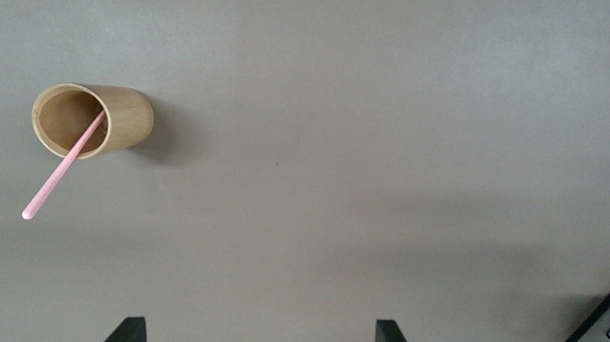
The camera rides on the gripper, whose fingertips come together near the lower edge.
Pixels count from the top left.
Right now, the tan cup is 15.9 inches from the gripper tips.
Right now, the pink chopstick is 11.4 inches from the gripper tips.
